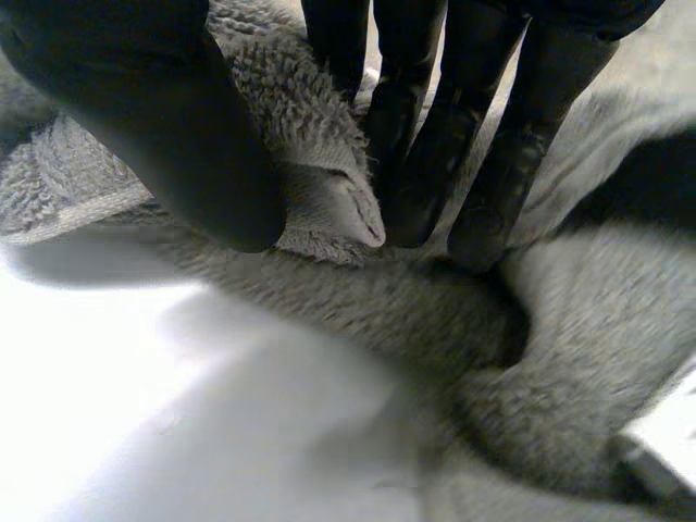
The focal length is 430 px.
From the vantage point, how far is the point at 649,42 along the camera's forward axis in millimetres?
502

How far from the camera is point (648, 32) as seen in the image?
0.501 meters

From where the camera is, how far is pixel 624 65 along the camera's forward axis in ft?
1.714
